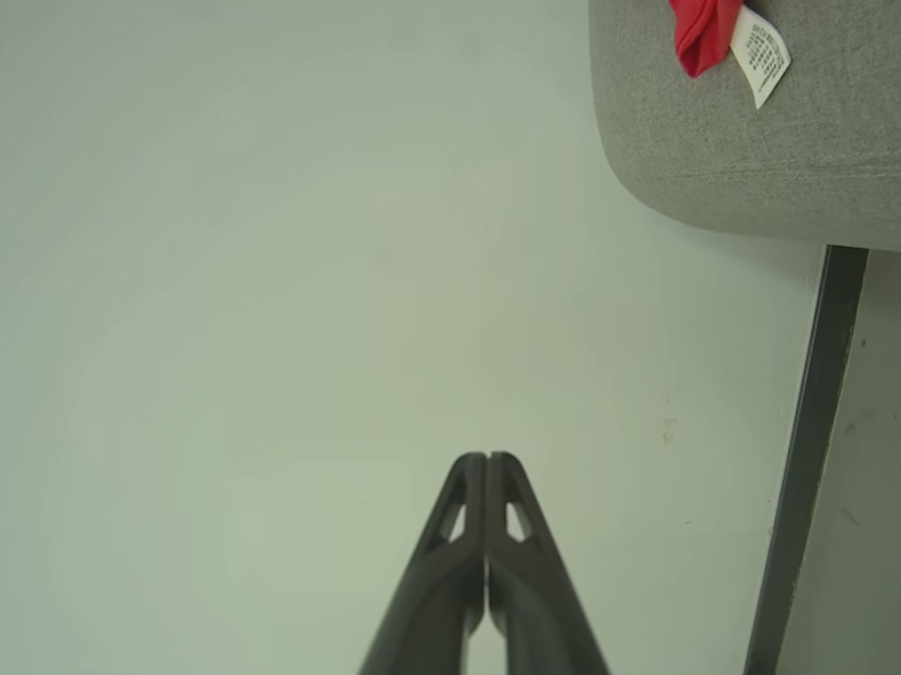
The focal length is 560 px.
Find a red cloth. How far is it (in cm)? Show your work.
Pixel: (696, 47)
Edges: (675, 38), (731, 38)
Span in pixels = 731 − 675 = 56 px
Physical span ≈ 2.2 cm
Distance = focal length × physical span / span in pixels = 560 × 2.2 / 56 = 22.0 cm
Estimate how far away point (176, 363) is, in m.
0.514
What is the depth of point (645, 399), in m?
0.607
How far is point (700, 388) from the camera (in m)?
0.612
